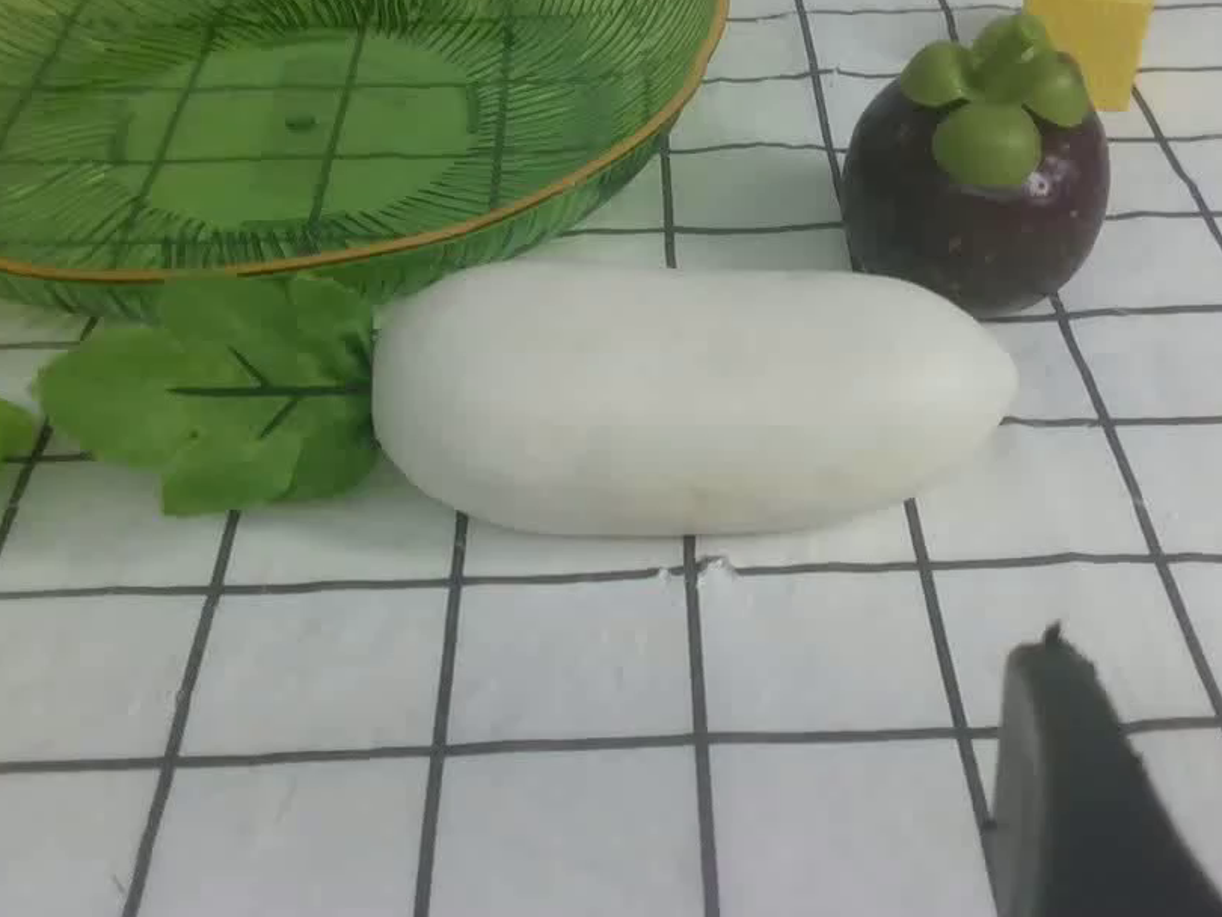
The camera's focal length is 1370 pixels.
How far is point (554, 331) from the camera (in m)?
0.268
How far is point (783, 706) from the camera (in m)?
0.257
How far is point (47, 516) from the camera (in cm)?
29.5
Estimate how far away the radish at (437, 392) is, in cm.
28.4
